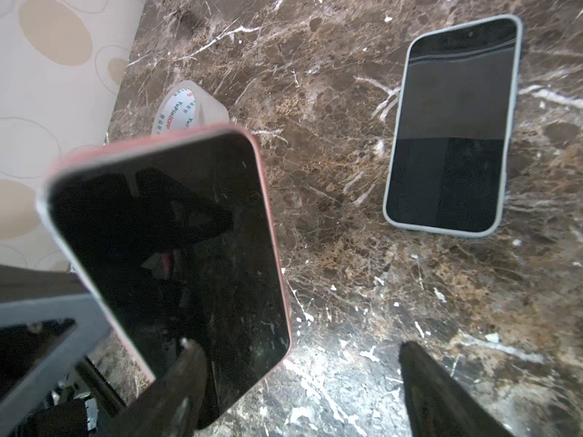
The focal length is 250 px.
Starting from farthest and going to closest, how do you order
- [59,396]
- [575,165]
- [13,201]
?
1. [13,201]
2. [59,396]
3. [575,165]

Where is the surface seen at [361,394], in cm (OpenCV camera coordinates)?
(5.4, 12.5, 18.4)

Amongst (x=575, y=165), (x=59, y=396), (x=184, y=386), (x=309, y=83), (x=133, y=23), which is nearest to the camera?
(x=184, y=386)

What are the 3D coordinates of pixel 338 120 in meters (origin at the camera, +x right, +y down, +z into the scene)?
(0.047, -0.090, 0.237)

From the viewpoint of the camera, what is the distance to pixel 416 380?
80 mm

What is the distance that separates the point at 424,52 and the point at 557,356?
0.212 metres

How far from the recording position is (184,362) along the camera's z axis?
0.273 feet

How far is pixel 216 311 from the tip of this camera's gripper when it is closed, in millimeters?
45

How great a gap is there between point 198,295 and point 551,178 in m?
0.215

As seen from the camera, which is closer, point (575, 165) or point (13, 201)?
point (575, 165)

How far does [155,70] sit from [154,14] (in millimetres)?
150

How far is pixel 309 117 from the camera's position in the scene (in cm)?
25.7

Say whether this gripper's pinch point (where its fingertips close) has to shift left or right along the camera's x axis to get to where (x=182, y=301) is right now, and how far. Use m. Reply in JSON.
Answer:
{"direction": "left", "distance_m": 0.050}

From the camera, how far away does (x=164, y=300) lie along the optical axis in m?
0.100

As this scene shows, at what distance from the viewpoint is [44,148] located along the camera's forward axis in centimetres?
51.2

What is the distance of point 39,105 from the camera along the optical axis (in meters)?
0.497

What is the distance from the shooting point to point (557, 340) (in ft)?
0.438

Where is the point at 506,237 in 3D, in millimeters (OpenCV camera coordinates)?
(141, 11, 153)

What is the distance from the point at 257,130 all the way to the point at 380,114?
0.478 ft

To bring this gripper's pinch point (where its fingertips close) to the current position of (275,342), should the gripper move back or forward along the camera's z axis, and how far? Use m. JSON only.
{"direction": "forward", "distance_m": 0.044}

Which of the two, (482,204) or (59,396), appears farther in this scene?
(59,396)

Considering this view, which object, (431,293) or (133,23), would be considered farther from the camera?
(133,23)

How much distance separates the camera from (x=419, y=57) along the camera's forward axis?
193 millimetres

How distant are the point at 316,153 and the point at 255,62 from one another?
0.165 meters

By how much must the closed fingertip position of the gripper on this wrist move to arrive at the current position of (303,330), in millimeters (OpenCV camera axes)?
(6, 43, 123)

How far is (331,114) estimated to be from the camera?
0.242m

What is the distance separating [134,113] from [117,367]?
1.340ft
